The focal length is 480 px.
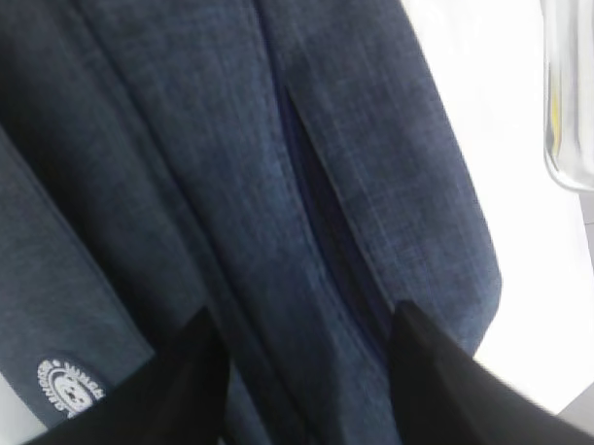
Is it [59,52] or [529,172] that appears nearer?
[59,52]

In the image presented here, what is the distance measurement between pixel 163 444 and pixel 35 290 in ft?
0.222

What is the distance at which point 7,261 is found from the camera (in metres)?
0.116

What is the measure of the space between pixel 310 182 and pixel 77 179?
2.03 inches

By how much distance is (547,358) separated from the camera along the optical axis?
1.831 feet

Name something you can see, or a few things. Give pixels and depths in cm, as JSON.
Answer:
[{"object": "dark slit", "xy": [322, 205], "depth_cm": 11.6}]

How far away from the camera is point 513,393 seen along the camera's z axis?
7.8 centimetres

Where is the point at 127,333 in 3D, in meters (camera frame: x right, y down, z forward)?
(-0.040, 0.026, 0.115)

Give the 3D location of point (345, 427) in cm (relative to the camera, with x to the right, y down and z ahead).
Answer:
(1.2, 5.2, 12.4)

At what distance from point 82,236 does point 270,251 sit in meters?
0.043

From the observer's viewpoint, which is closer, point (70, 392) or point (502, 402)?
point (502, 402)

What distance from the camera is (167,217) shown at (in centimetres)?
10.3

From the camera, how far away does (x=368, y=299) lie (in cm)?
12.3

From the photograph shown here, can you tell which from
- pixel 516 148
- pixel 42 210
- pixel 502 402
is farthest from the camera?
pixel 516 148

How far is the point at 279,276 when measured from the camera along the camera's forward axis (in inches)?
4.36

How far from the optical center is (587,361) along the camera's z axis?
62.9 cm

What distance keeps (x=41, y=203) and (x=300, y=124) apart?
61mm

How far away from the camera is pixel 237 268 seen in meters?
0.108
